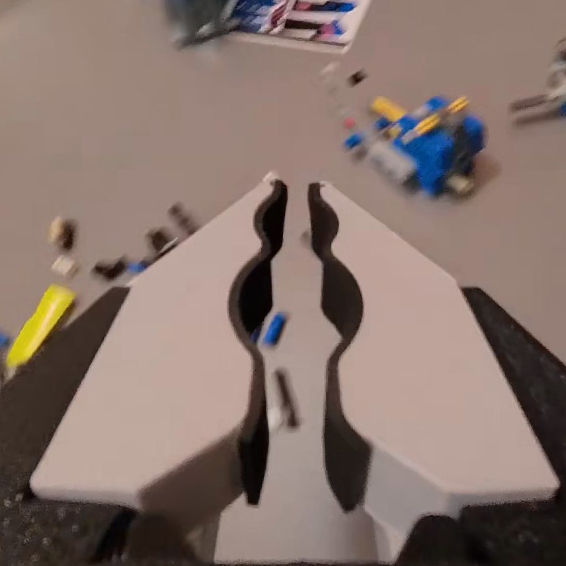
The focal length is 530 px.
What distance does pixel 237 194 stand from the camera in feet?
0.86

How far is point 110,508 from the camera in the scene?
0.07 m

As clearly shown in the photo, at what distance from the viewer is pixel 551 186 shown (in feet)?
0.73

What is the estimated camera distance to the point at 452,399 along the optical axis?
7.7 centimetres

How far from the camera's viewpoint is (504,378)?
0.260ft

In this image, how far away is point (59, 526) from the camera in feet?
0.21

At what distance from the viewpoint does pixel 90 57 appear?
32.1 cm

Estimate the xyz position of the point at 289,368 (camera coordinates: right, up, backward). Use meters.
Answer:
(0.004, -0.034, -0.226)

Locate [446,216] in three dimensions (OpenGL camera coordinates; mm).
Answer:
(73, 31, -230)

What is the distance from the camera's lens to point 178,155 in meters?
0.28

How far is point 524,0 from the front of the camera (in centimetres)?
25.6

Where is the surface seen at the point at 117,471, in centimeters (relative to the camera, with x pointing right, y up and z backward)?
(-2.0, -2.3, -6.9)
